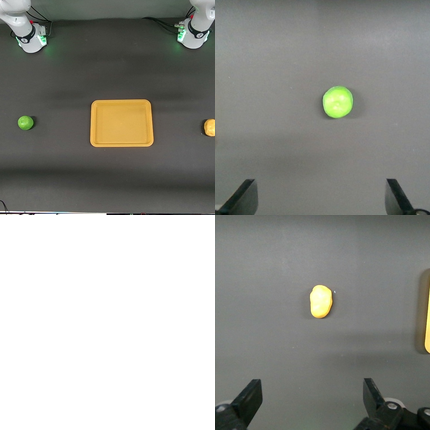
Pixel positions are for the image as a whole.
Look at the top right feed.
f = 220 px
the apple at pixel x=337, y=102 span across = 72 mm
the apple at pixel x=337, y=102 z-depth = 491 mm
